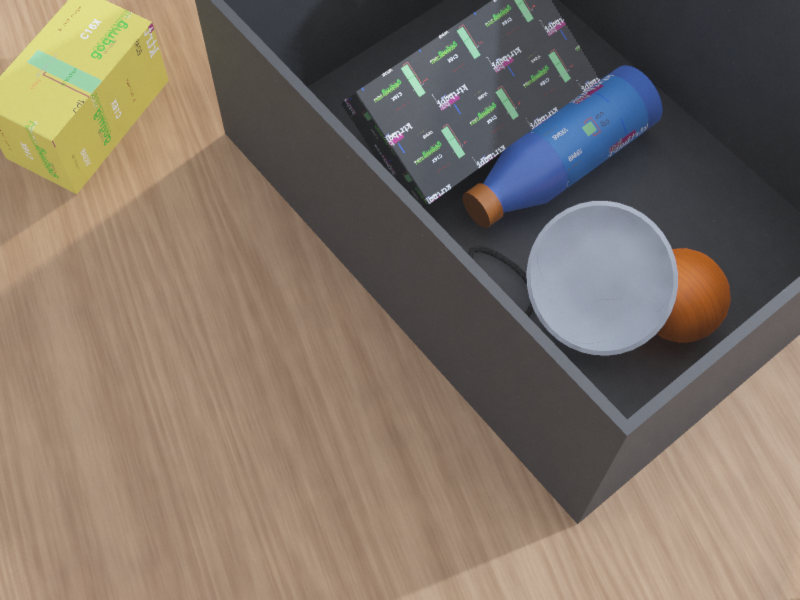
The point at (115, 561) from the point at (518, 106), distance? [centimetres]
Answer: 41.9 cm.
In this picture, how far from the camera is the bowl at (602, 278)? [centimetres]
Answer: 75.7 cm.
Please report the distance between the lens and the bottle at (567, 145). [centimetres]
Answer: 79.9 cm.
Guess how far the point at (499, 43) is from the lens. [centimetres]
Answer: 79.9 cm.
please estimate depth for the point at (188, 35)
[centimetres]
Answer: 90.8 cm.
Tell me the distance from the camera to the box at (78, 90). [centimetres]
Answer: 79.4 cm.
